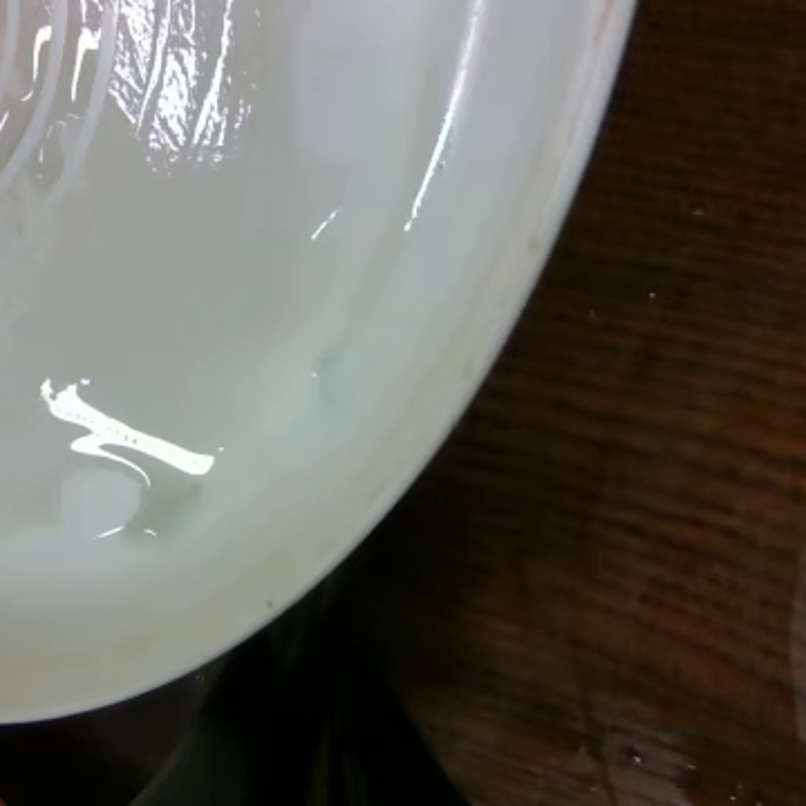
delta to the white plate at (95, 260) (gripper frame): 1 inch to the left, 2 inches up, 1 inch forward
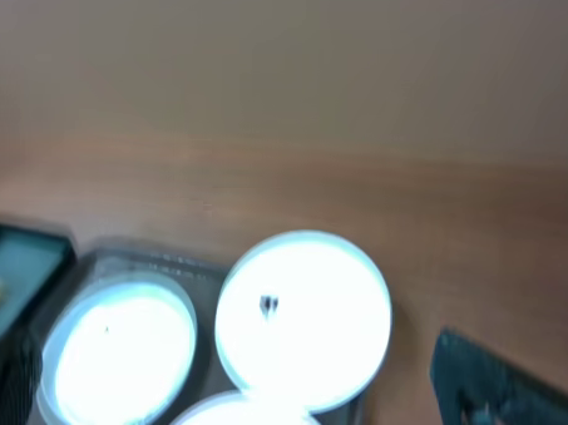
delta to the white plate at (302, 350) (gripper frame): 3 inches to the right, 10 inches down, 10 inches forward
